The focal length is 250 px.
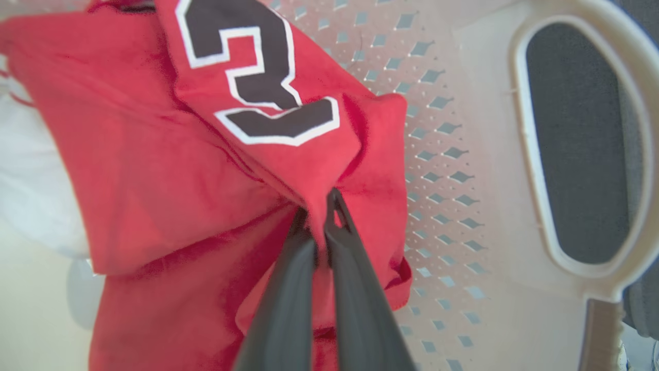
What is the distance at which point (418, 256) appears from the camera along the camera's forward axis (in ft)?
0.47

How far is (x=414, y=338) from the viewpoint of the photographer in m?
0.13

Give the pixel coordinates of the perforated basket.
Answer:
(479,170)
